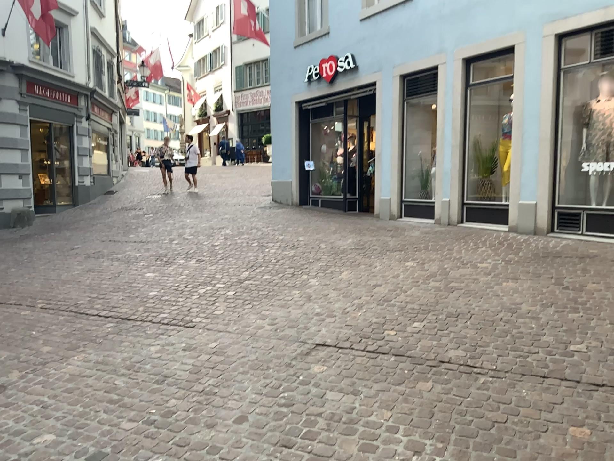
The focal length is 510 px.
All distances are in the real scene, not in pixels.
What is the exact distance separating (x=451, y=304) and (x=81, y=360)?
9.86 feet

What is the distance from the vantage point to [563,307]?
4.10 meters

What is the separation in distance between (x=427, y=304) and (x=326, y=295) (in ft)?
3.23

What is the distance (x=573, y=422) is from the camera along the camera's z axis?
256cm

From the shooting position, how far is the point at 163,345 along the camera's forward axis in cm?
402

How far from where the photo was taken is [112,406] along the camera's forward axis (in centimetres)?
310

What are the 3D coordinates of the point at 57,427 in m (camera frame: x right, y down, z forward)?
(-1.38, 1.11, 2.89)

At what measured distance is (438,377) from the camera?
3.14 m

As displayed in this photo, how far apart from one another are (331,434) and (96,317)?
3098 millimetres

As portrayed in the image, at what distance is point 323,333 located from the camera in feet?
13.1

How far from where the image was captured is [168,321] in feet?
15.0

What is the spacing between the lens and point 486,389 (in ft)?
9.69

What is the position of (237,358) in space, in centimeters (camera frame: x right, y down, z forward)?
(-46, 91, 368)

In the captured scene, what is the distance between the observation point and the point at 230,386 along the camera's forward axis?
10.6ft

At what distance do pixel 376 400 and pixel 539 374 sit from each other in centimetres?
102

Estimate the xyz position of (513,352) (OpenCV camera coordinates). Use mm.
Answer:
(1398, 807, 3379)
